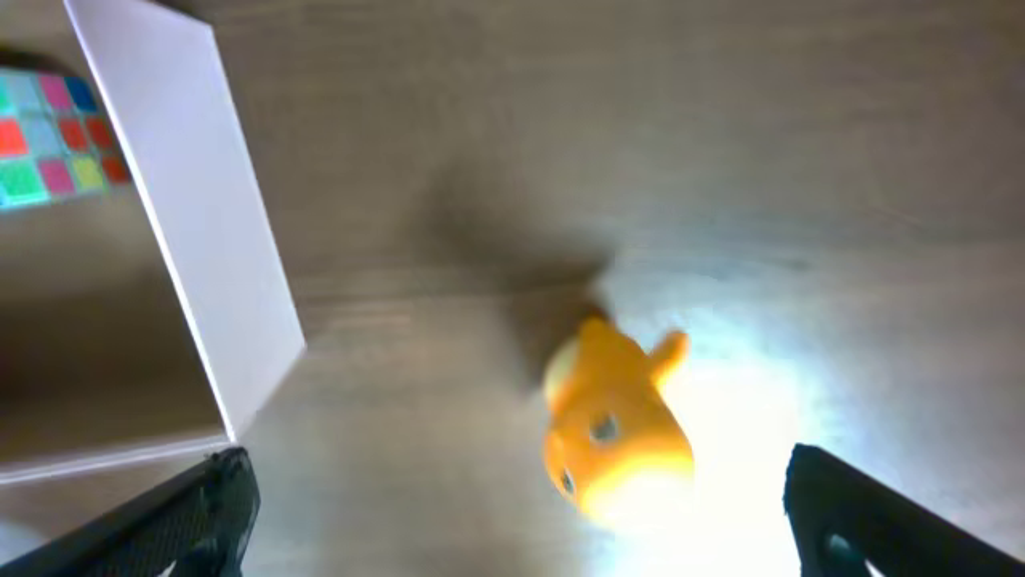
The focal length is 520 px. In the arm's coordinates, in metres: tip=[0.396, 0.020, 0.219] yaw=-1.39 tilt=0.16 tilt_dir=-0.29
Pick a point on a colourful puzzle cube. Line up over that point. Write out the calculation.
Colourful puzzle cube: at (61, 162)
Spot straight below the gripper: (481, 240)
Offset right in the picture: about -0.200 m
Offset up in the picture: about 0.048 m
Picture right, in the arm's axes = (cos(yaw), sin(yaw)) = (cos(-1.39), sin(-1.39)) = (0.180, -0.984)
Picture up, in the arm's axes = (-sin(yaw), cos(yaw)) = (0.984, 0.180)
Move = offset right * picture right + offset up * picture up = -0.200 * (0.180, -0.984) + 0.048 * (0.984, 0.180) = (0.011, 0.205) m
Target = tip + move = (0.396, 0.020) + (0.011, 0.205) = (0.407, 0.225) m
Length of the move = sqrt(0.011^2 + 0.205^2) = 0.205 m
Lined up before the move (within 0.02 m)? 0.205 >= 0.02, so no
